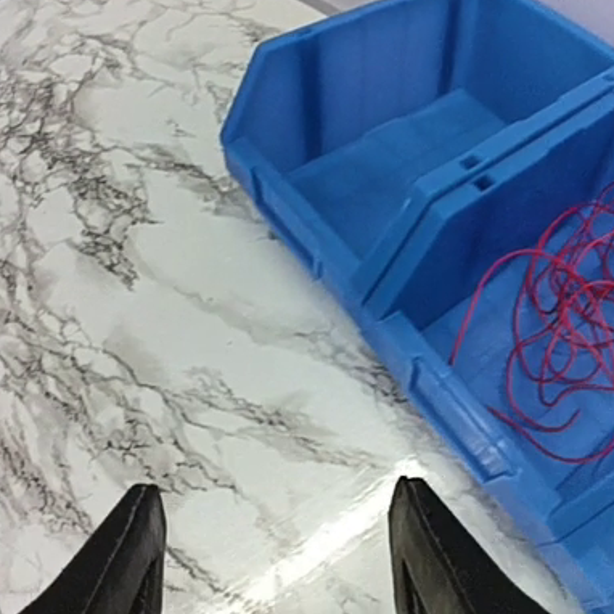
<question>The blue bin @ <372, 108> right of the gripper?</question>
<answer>yep</answer>
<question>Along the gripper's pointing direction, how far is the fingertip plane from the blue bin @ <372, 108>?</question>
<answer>0.345 m</answer>
